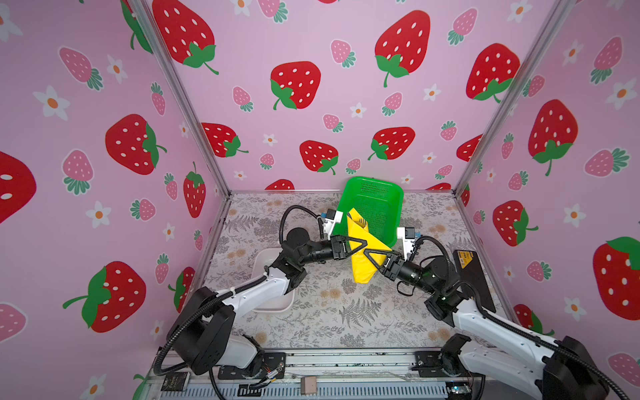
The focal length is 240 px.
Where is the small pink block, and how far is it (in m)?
(308, 384), 0.702 m
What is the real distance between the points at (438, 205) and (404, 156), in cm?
29.9
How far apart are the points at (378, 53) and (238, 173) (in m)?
0.795
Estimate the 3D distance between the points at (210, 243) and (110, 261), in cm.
49.2
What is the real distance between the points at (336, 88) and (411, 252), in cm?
65.0
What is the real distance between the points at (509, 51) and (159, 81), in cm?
116.5
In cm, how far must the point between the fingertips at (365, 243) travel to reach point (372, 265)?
6.7
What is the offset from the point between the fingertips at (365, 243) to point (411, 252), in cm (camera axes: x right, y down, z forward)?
11.8, 2.0, -3.6
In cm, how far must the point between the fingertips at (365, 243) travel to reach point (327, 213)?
13.8
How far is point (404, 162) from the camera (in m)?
1.152
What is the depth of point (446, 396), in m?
0.708
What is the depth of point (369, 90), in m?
0.908
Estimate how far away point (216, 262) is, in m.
0.990
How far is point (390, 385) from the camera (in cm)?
72.2
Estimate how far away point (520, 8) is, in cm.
72.4
